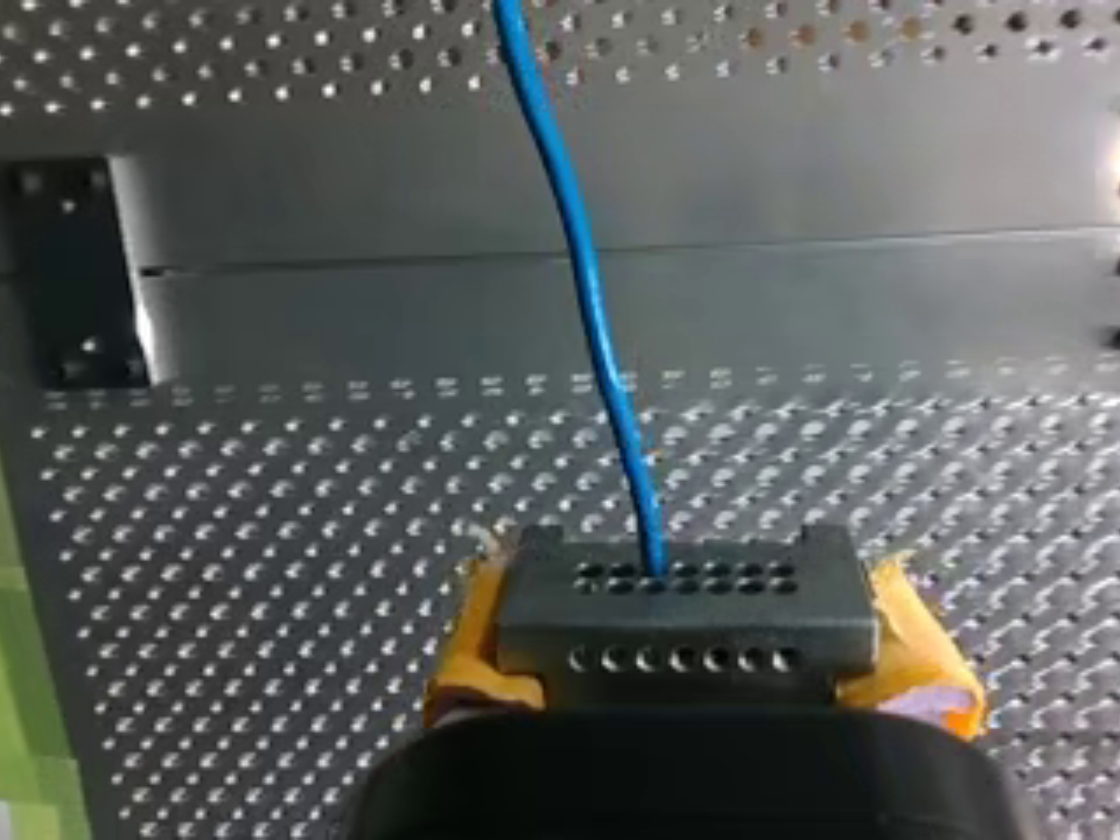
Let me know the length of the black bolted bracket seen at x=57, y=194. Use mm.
about 95 millimetres
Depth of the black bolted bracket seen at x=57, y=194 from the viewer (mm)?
about 446 millimetres
